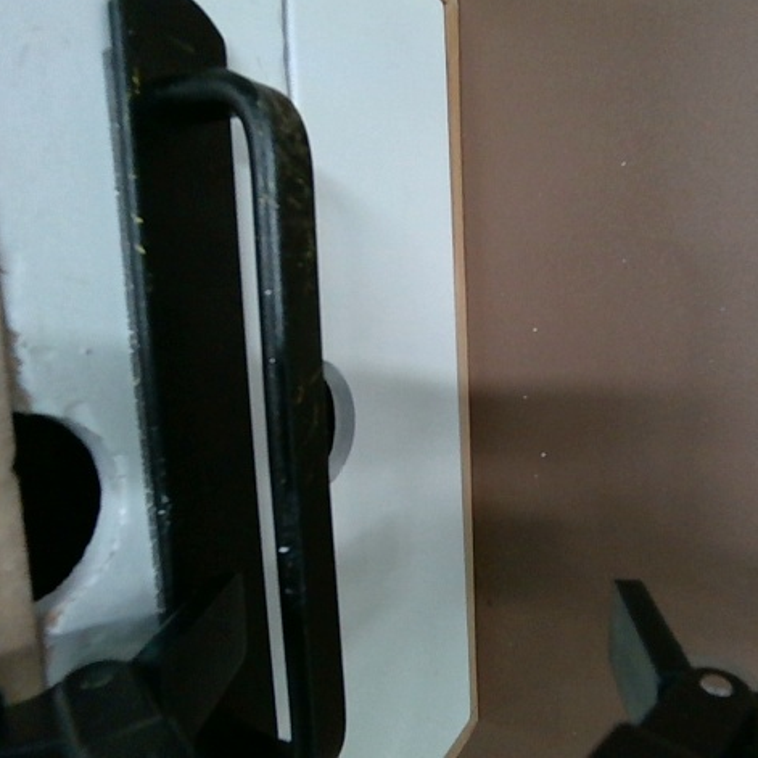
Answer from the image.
<question>Which way should you move, and how far in each direction, so you point directly at the thin black bar handle at column 288, row 388 in centimeters? Number only. Count right and up as positive.</question>
<answer>-2.5, 6.3</answer>
<question>what is distance of the thin black bar handle at column 288, row 388 to the camera
Answer in centimeters. Number only.</question>
<answer>12.4</answer>
